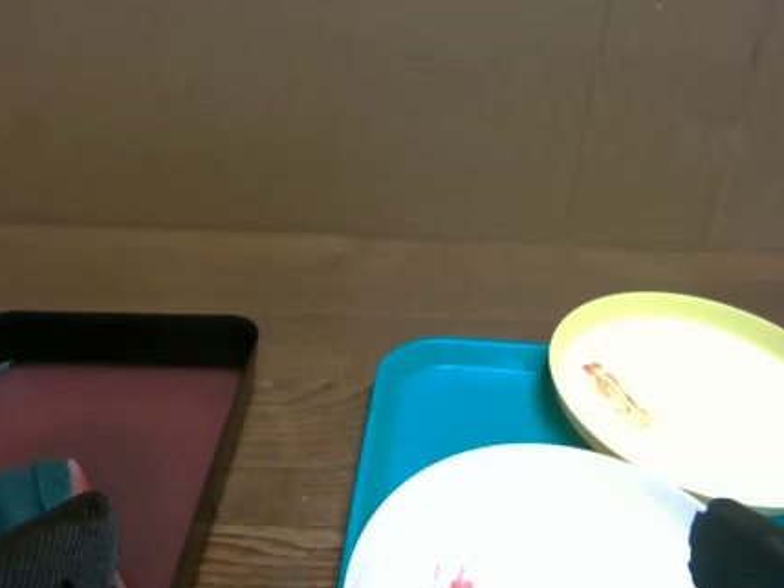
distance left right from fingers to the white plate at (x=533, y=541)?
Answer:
0.062 m right
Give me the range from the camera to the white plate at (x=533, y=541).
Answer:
0.286 m
